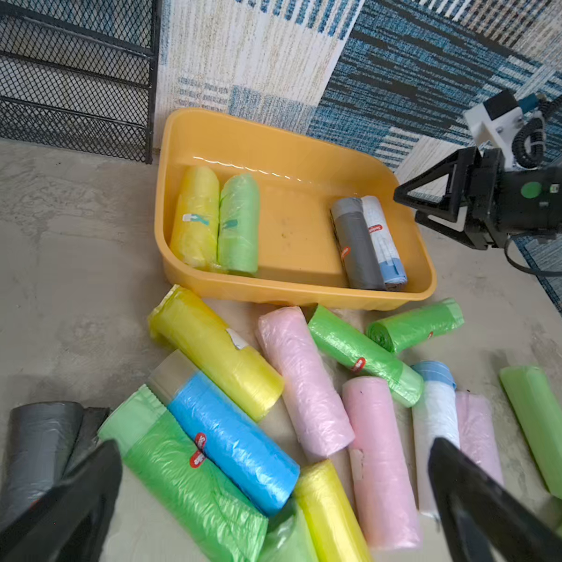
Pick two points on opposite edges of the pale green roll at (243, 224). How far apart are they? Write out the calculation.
True span ≈ 4.4 cm
Edges: (219, 223), (258, 225)
Apparent span = √((258 − 219)² + (225 − 223)²) = 39 px
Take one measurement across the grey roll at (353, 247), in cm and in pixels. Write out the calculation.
True span ≈ 4.6 cm
Edges: (339, 251), (372, 242)
Apparent span = √((372 − 339)² + (251 − 242)²) = 34 px
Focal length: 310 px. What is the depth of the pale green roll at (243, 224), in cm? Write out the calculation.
Distance from the camera = focal length × true span ÷ apparent span = 310 × 4.4 ÷ 39 = 35.0 cm
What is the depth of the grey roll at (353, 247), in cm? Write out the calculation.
Distance from the camera = focal length × true span ÷ apparent span = 310 × 4.6 ÷ 34 = 41.9 cm
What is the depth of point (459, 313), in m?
0.43
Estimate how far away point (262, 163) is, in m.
0.47
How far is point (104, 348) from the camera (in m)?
0.29
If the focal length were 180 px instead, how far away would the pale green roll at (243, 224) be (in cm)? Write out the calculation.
Distance from the camera = focal length × true span ÷ apparent span = 180 × 4.4 ÷ 39 = 20.3 cm
